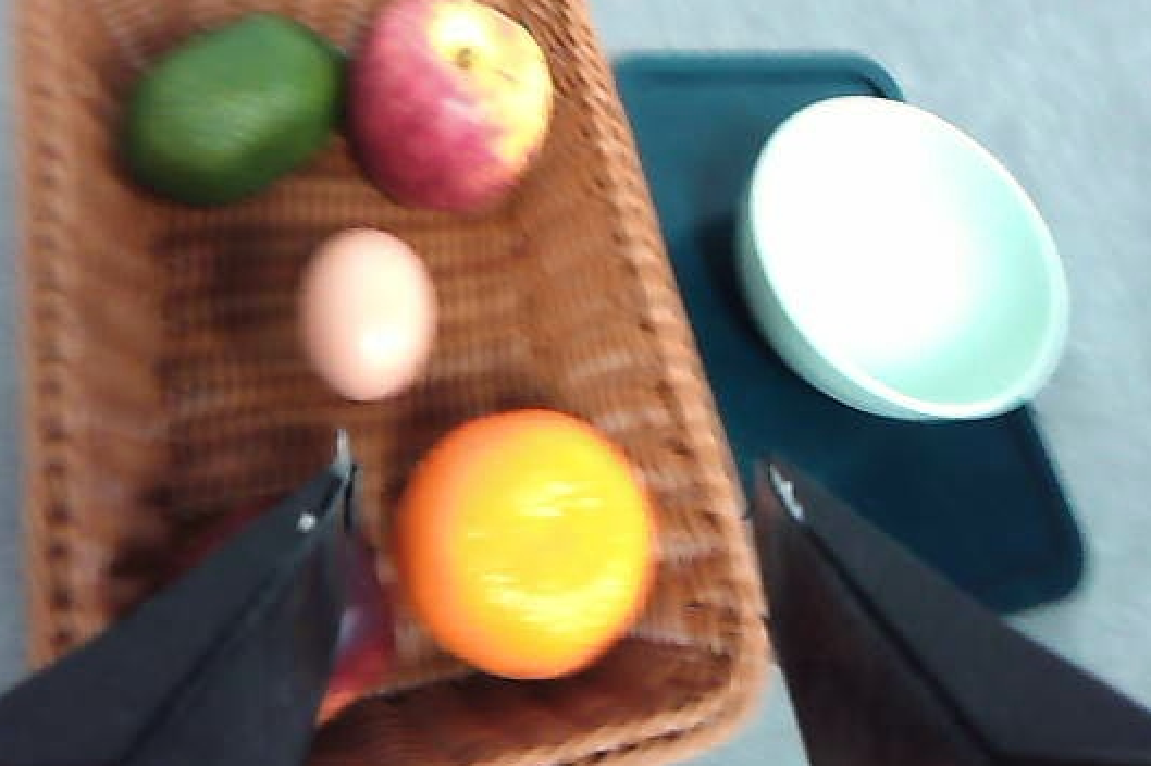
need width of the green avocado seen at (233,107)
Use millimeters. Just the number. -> 54
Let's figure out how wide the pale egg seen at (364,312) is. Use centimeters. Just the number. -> 4.5
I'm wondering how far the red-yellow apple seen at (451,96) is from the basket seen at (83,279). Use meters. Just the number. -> 0.125
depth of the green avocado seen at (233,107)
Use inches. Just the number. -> 12.6
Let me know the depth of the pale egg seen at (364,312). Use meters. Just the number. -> 0.319
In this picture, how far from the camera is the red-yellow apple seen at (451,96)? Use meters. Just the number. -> 0.330
